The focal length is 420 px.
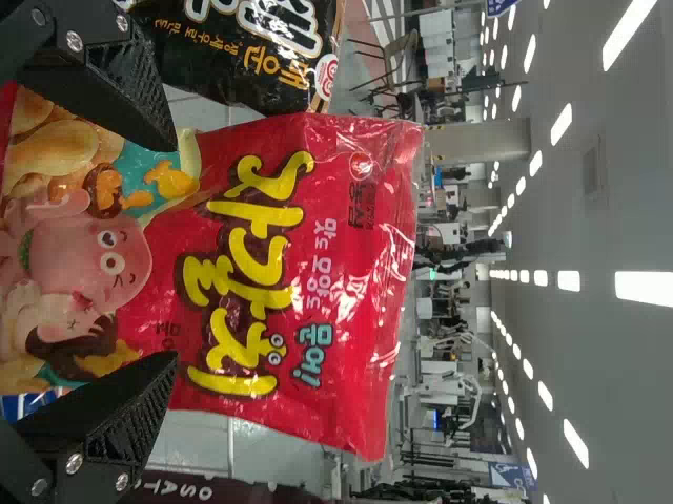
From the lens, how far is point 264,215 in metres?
0.192

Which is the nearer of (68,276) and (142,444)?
(142,444)

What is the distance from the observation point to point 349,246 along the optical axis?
19.7 cm

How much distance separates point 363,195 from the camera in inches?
7.94

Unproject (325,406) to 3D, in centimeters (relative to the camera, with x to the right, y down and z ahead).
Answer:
(-0.8, 7.6, 19.9)

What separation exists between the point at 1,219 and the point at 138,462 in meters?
0.141

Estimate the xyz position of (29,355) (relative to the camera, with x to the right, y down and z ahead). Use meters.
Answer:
(-0.145, 0.050, 0.191)

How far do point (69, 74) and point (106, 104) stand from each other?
1.7cm

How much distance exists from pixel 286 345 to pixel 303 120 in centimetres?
11.3

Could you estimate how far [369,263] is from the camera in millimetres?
198

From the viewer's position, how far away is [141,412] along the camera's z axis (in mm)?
131

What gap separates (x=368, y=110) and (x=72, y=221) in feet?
14.888

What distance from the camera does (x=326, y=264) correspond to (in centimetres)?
19.5

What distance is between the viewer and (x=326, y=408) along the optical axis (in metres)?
0.199

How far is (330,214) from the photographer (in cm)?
19.8

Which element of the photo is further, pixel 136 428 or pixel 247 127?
pixel 247 127

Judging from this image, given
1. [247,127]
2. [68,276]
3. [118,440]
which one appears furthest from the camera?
[247,127]

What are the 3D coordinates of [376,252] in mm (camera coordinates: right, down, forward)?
(17, 1, 200)

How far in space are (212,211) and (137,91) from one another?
0.242 ft

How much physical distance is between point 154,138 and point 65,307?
0.320ft

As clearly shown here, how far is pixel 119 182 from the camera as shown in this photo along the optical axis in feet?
0.662

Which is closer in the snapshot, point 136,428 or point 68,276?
point 136,428

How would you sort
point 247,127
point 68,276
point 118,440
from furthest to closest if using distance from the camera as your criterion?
point 247,127 > point 68,276 > point 118,440
